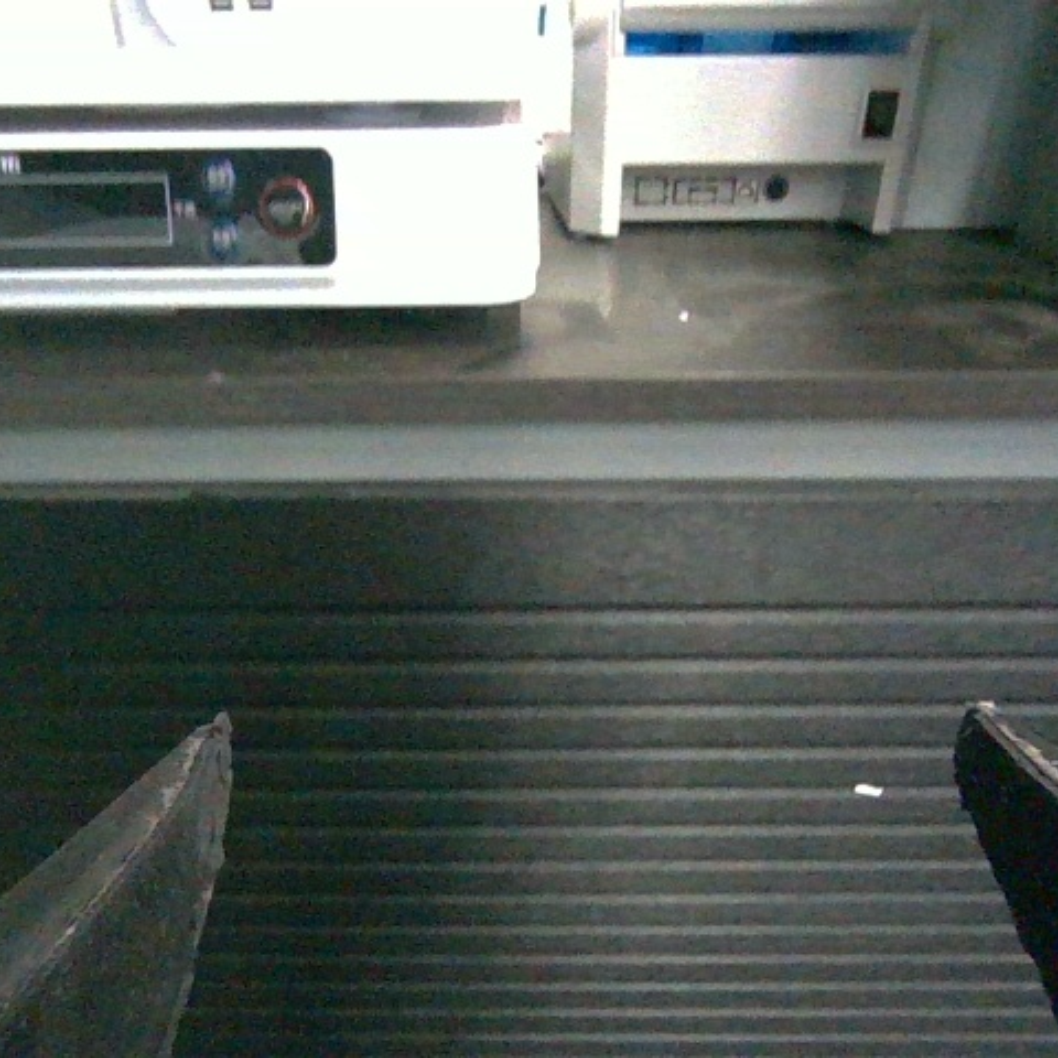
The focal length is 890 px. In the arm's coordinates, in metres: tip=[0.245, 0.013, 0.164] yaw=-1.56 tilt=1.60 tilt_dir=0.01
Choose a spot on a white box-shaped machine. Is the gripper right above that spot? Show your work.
White box-shaped machine: pixel (750, 124)
Spot straight below the gripper: (568, 922)
Error right in the image ≈ 0.105 m
Error up in the image ≈ 0.400 m
Image right, in the arm's axes = (cos(yaw), sin(yaw)) = (cos(-1.56), sin(-1.56)) = (0.011, -1.000)
Image up, in the arm's axes = (-sin(yaw), cos(yaw)) = (1.000, 0.011)
Move = error right × image right + error up × image up = 0.105 × (0.011, -1.000) + 0.400 × (1.000, 0.011) = (0.401, -0.101) m
Goal = tip + move = (0.245, 0.013) + (0.401, -0.101) = (0.646, -0.088) m
Distance to move = √(0.401² + (-0.101)²) = 0.414 m
Lined up (within 0.02 m)? 0.414 ≥ 0.02, so no
